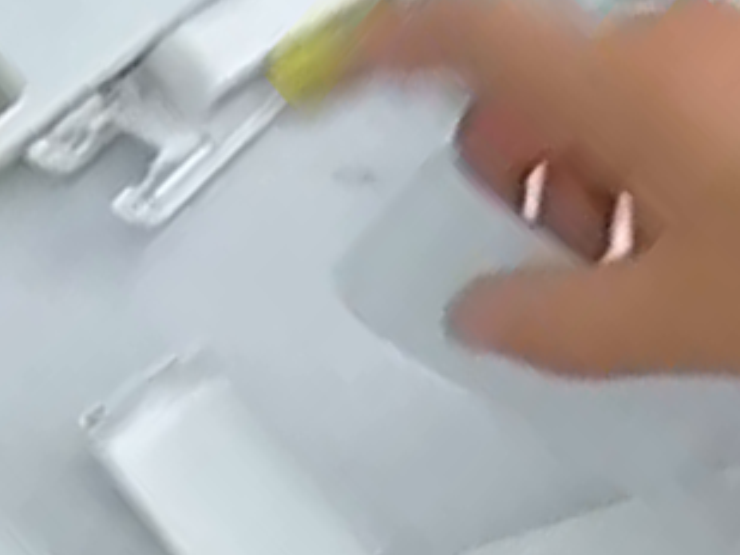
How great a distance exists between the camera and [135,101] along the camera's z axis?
0.493m

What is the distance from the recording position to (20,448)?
0.441 meters

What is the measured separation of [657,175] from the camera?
32.0 centimetres

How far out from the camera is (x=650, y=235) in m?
0.327

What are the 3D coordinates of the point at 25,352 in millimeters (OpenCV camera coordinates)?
(-82, 18, 454)

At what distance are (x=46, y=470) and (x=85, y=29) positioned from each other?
0.118 meters

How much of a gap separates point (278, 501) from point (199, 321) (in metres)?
0.053

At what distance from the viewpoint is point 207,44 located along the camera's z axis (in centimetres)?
49.8

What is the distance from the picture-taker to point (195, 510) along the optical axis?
43.3cm

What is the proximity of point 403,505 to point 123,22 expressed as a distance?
15.1 centimetres

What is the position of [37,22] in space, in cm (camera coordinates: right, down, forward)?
(-8.5, -6.6, 48.3)

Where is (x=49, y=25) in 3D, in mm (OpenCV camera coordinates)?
(-82, -65, 484)

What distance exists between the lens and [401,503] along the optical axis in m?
0.427

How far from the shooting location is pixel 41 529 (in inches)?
17.03

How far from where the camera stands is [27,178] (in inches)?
19.05
